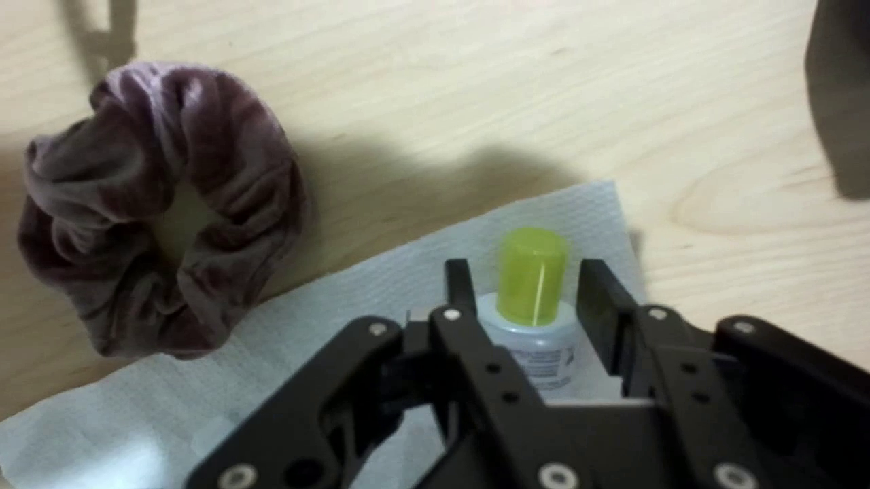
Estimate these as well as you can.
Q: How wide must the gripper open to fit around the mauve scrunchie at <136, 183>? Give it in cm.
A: 8.8 cm
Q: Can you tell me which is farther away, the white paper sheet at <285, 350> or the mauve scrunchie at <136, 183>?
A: the white paper sheet
